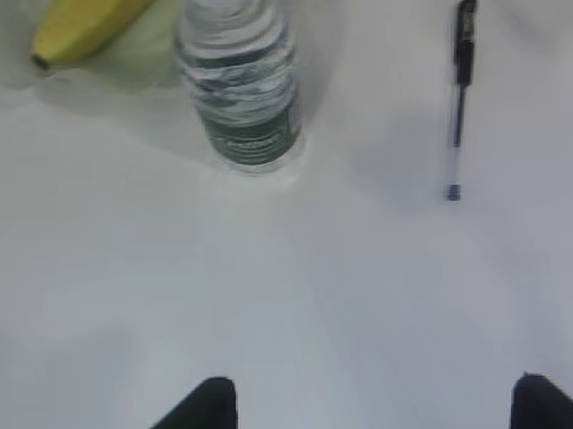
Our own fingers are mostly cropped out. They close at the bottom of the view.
Aiming the tool tip at the bottle at x=246, y=87 without moving forward requires 60 millimeters left and 45 millimeters up.
Measured from the fingertips, the loose pen at x=461, y=94 is 333 millimeters away.
The approach-axis offset between the TCP and the bottle at x=246, y=87 is 201 millimeters.
